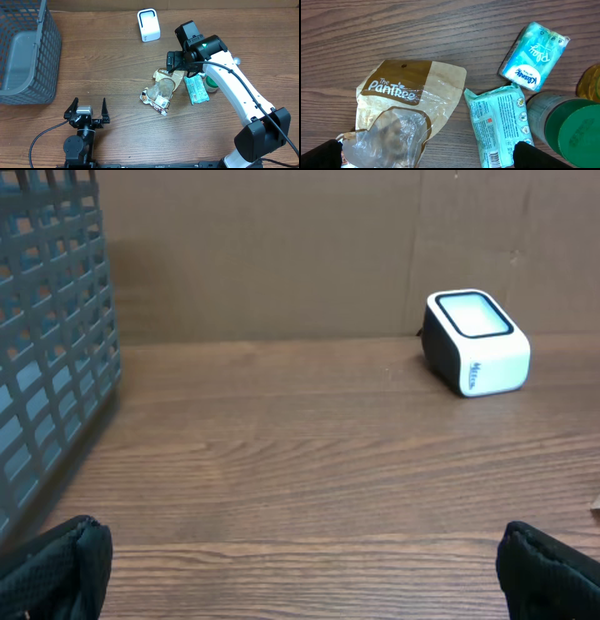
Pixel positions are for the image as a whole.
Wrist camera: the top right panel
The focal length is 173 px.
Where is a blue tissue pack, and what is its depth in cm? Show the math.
Pixel: (534, 55)
Edges: (516, 83), (549, 30)
Size in pixels = sqrt((549 - 516)^2 + (83 - 30)^2) = 62 px
Physical size ≈ 7.4 cm
Depth = focal length * physical size / size in pixels = 173 * 7.4 / 62 = 20.6 cm
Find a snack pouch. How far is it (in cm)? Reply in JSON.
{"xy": [402, 116], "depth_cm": 21.7}
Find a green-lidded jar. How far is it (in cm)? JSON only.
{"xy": [570, 132], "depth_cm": 16.3}
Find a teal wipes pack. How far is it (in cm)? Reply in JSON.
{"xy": [496, 124], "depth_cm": 22.7}
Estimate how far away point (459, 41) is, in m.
0.24
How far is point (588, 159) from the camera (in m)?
0.16
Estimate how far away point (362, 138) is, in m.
0.21
